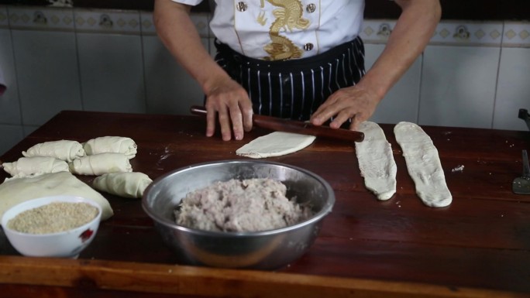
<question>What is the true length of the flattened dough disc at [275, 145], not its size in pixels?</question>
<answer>0.17 m</answer>
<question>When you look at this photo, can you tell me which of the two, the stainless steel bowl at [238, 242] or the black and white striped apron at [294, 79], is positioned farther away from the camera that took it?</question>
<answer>the black and white striped apron</answer>
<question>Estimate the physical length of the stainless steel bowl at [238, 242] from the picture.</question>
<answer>0.30 m</answer>
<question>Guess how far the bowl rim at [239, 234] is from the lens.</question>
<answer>1.34 m</answer>
